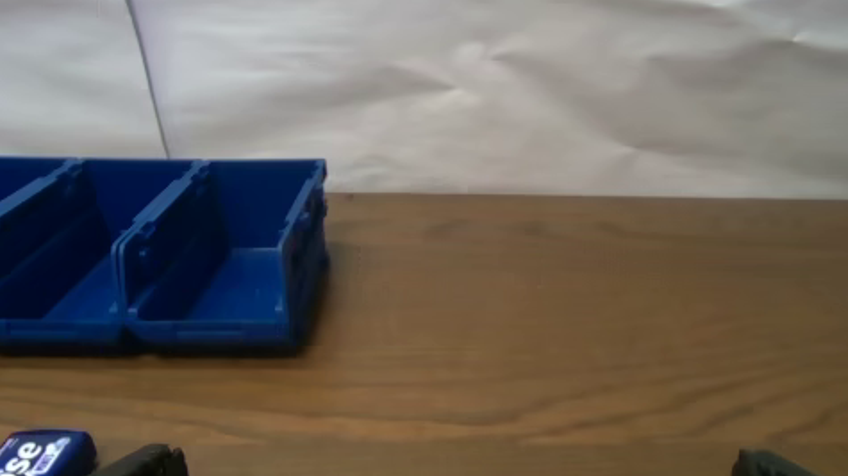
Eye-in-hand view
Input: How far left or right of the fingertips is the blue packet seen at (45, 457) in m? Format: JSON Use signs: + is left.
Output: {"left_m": 0.201}
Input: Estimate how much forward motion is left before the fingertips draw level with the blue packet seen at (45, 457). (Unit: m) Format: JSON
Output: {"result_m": 0.123}
